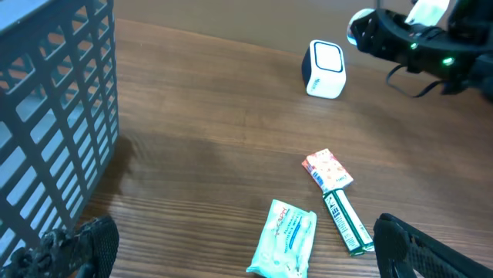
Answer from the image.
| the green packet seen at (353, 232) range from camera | 14.3 inches |
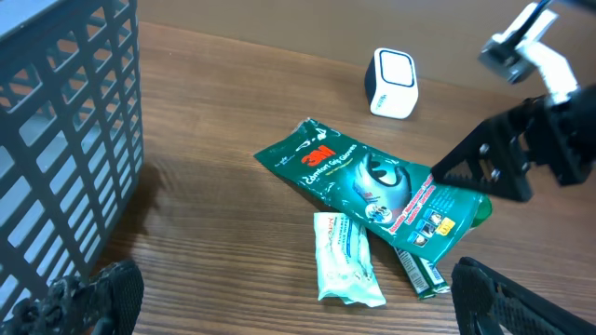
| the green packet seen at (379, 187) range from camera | 15.9 inches |
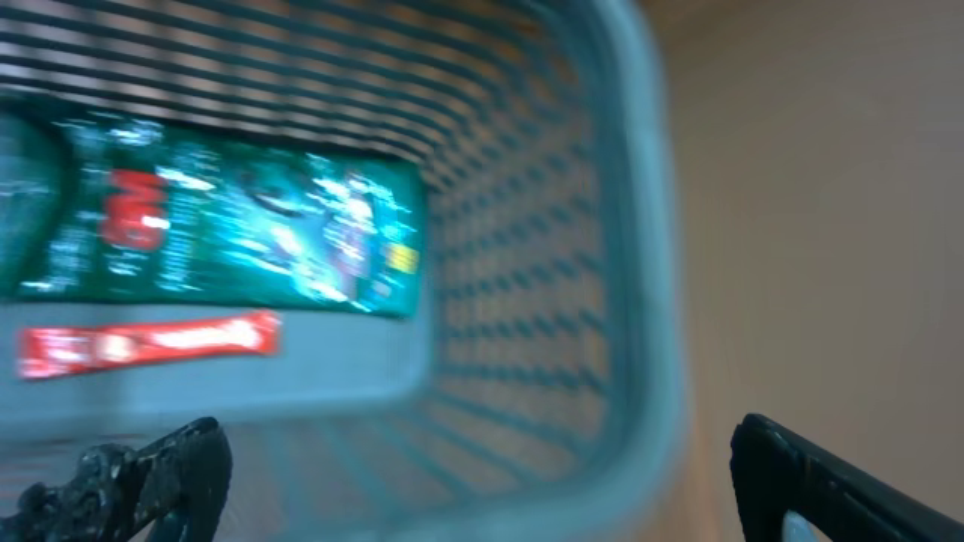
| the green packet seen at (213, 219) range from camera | 14.6 inches |
